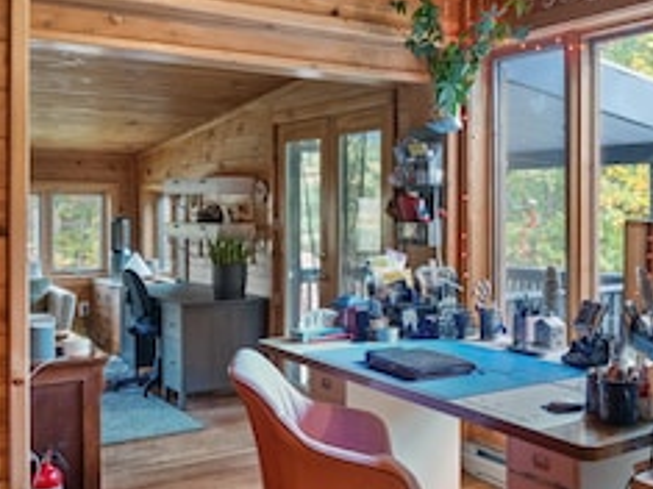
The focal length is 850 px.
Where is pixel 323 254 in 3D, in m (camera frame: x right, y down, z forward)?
(0.02, 0.05, 5.61)

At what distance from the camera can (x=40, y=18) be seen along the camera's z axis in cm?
334

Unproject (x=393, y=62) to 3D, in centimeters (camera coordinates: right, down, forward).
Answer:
(34, -88, 404)

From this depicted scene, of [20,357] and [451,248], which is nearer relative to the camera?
[20,357]

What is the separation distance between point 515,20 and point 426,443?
188 cm

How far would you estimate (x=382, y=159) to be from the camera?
478 cm

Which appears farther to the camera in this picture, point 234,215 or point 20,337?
point 234,215

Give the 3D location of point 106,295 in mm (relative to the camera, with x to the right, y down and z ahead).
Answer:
(-1907, 441, 8100)

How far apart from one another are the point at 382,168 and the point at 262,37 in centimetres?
129

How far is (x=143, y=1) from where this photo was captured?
3304 mm

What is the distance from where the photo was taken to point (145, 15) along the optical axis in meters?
3.50

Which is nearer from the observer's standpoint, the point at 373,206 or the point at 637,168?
the point at 637,168

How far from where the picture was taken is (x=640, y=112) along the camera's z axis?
332 cm

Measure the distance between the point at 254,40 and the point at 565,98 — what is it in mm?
1388

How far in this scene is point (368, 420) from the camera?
115 inches

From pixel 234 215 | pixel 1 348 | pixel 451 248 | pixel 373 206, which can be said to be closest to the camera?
pixel 1 348

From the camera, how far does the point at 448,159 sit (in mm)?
4159

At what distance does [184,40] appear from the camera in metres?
3.61

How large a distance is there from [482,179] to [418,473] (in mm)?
1447

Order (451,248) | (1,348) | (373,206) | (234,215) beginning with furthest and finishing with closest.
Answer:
(234,215) → (373,206) → (451,248) → (1,348)

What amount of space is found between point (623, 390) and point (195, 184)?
17.8 feet

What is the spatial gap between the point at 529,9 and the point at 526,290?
131 cm

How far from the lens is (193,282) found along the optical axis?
7.24 metres
